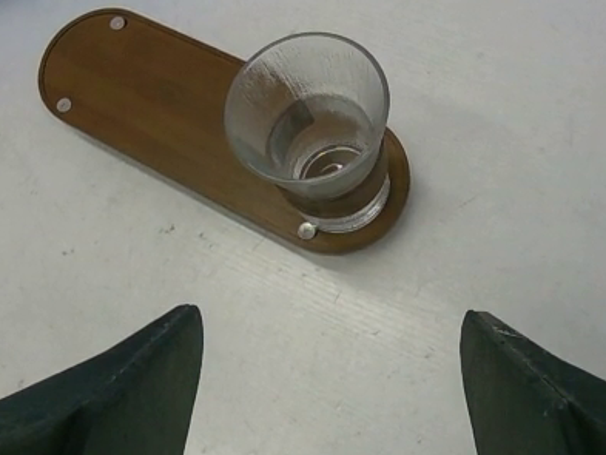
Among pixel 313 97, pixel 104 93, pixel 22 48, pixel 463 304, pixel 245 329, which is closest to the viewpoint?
pixel 313 97

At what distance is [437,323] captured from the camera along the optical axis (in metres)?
0.387

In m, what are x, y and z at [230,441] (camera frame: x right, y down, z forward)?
(-0.047, 0.139, 0.393)

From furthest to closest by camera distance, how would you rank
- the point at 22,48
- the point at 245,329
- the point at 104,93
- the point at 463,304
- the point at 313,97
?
the point at 22,48 → the point at 104,93 → the point at 245,329 → the point at 463,304 → the point at 313,97

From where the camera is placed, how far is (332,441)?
0.379m

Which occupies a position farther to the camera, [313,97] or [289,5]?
[289,5]

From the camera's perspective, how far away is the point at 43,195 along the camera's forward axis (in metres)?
0.481

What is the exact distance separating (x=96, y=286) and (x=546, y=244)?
0.316 m

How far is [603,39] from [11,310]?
47.2 centimetres

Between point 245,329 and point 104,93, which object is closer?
point 245,329

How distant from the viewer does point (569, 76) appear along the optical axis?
0.417 m

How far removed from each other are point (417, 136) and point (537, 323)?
0.498 feet

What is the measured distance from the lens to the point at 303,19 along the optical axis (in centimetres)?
47.8

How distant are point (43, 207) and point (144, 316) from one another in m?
0.125

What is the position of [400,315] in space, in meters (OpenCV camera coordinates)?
(0.064, 0.058, 0.393)

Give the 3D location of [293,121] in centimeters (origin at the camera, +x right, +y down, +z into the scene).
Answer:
(-0.5, -6.1, 35.5)

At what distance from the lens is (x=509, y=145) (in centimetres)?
41.1

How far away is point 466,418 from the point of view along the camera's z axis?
365 millimetres

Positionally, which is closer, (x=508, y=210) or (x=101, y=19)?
(x=508, y=210)

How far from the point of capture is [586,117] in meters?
0.406

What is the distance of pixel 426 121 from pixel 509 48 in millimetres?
82

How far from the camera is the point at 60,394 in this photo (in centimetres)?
9.2

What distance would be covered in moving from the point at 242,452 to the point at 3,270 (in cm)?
23.2
